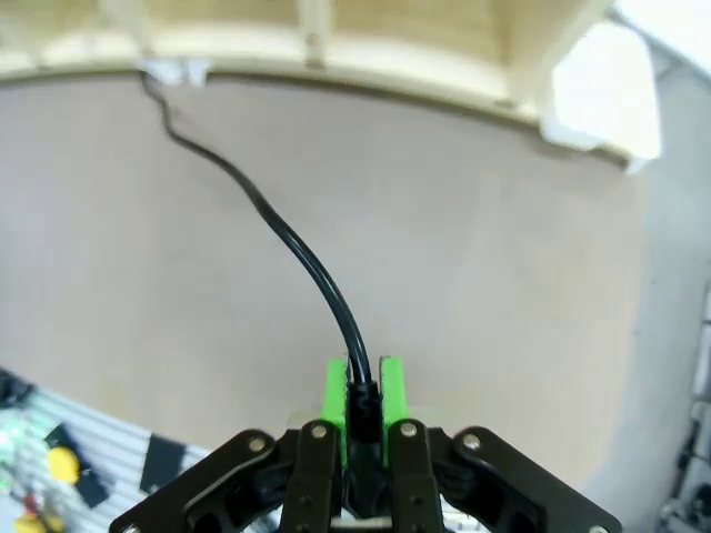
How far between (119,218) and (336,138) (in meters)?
0.262

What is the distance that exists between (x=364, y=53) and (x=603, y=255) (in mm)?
347

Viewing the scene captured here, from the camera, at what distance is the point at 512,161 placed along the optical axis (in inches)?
16.44

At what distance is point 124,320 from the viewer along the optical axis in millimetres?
393

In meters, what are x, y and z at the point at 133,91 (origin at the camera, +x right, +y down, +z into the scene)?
(-0.281, -0.227, 0.408)

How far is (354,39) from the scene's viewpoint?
13.71 inches

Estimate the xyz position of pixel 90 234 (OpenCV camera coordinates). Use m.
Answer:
(-0.316, -0.047, 0.398)

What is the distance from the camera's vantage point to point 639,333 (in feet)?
4.354

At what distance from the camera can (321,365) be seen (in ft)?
1.305

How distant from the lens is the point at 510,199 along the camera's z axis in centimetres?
41.5

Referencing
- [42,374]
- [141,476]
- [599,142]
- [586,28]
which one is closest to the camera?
[586,28]

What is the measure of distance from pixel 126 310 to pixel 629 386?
1.662 metres

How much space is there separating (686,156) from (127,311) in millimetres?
2140

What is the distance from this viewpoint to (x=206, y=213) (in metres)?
0.403

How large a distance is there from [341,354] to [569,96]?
346 mm

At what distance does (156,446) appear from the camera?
510 millimetres

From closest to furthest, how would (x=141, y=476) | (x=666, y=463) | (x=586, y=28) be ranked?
1. (x=586, y=28)
2. (x=141, y=476)
3. (x=666, y=463)

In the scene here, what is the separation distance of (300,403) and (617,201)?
1.434 ft

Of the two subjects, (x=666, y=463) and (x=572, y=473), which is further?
(x=666, y=463)

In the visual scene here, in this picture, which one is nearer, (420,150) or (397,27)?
(397,27)

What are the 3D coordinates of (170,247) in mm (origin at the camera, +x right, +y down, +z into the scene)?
(-204, -30, 400)

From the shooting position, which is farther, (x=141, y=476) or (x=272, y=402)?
(x=141, y=476)

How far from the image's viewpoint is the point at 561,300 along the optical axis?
410 millimetres
